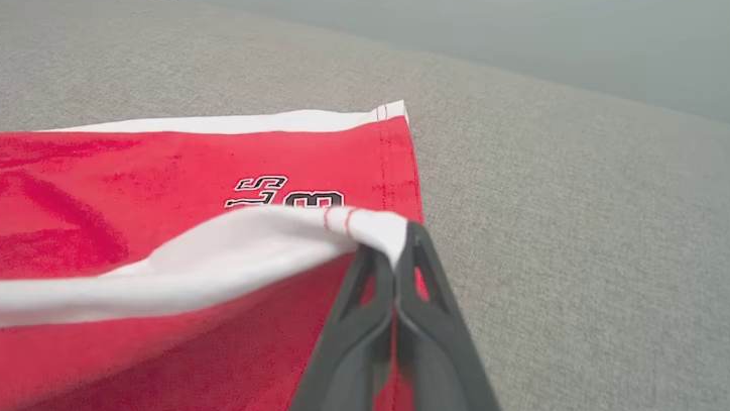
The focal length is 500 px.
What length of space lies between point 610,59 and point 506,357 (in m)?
0.54

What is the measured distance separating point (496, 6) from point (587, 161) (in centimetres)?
41.5

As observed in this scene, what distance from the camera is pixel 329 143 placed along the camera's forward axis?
294 mm

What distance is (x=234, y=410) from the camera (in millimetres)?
184

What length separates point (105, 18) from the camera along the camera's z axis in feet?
1.48

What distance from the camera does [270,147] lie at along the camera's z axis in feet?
0.95

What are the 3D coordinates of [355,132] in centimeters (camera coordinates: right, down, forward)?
(-0.6, -4.4, 30.5)

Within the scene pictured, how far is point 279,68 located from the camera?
14.78 inches

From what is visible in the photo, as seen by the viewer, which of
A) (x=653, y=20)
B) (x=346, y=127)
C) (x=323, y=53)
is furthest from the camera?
(x=653, y=20)

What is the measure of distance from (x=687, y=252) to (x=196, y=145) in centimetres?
27.1

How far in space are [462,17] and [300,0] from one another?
0.26 m

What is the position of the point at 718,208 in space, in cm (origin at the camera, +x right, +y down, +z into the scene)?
(19.7, 0.2, 26.8)

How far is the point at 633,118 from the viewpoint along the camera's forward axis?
12.92 inches

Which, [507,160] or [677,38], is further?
[677,38]

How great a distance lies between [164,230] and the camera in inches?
9.48

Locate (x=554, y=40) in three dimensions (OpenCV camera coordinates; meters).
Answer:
(0.245, -0.214, 0.632)

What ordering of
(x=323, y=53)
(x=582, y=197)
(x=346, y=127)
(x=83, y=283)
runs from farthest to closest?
(x=323, y=53), (x=346, y=127), (x=582, y=197), (x=83, y=283)

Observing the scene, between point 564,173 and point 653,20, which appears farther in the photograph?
point 653,20

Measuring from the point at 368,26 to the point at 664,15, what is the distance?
1.298 feet

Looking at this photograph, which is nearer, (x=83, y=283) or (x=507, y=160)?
(x=83, y=283)

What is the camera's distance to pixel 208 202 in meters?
0.26

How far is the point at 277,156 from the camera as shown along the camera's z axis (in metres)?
0.28

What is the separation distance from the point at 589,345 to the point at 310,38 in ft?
1.04
